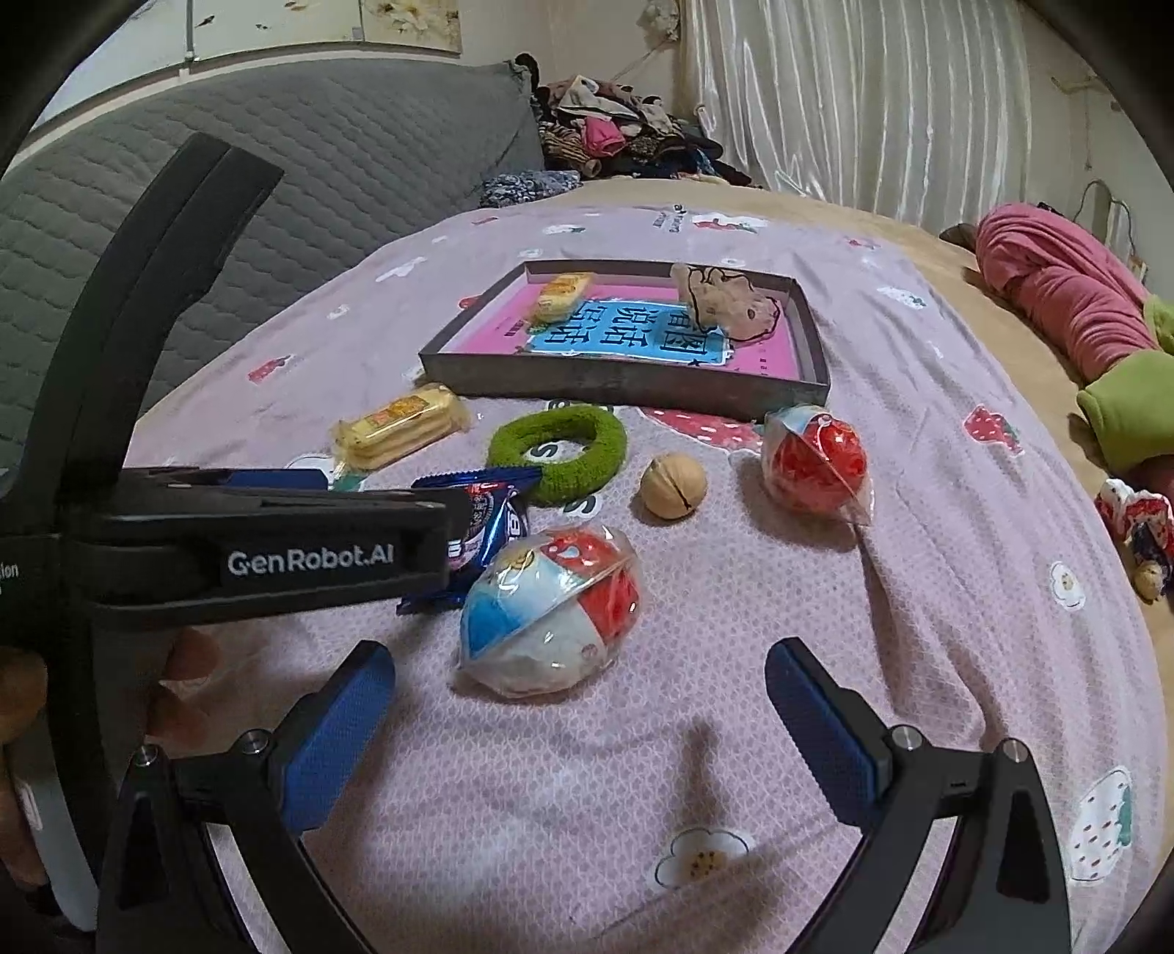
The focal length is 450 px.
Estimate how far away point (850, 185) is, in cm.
162.8
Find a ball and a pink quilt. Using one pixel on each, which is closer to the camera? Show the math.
Ball: at (674, 485), depth ≈ 20.2 cm
Pink quilt: at (952, 657), depth ≈ 13.4 cm
Compare the depths: 13.4 < 20.2
Answer: pink quilt
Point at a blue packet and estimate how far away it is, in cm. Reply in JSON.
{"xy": [495, 488], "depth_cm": 20.6}
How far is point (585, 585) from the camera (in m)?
0.134
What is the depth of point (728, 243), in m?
0.542
